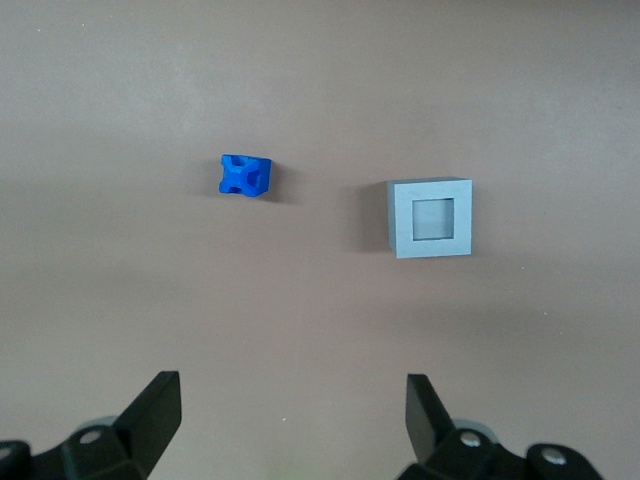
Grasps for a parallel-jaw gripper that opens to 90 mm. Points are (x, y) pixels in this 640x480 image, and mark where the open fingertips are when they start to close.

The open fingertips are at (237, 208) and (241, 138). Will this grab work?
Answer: Yes

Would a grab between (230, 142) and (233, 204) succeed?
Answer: Yes

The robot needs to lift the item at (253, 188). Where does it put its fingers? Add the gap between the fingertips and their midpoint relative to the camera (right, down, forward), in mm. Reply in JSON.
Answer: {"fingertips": [[229, 204], [257, 147]], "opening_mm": 78, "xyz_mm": [-98, -78, 468]}

